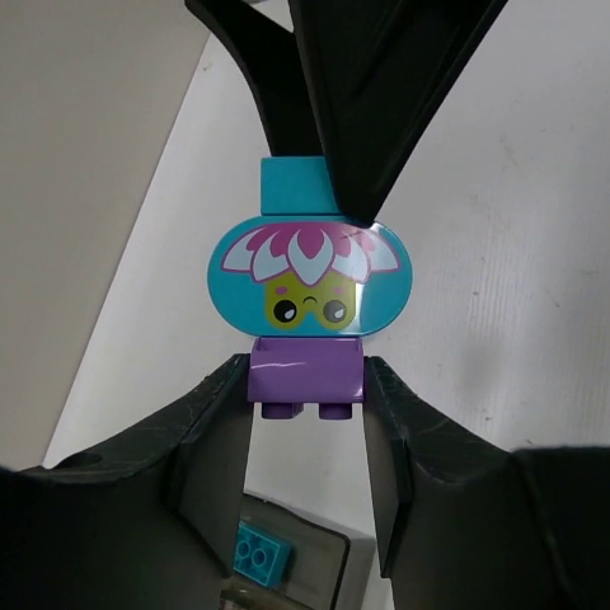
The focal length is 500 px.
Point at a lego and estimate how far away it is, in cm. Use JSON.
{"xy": [261, 553], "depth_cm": 39.2}
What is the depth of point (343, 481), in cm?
40.8
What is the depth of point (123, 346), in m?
0.580
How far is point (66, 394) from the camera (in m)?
0.593
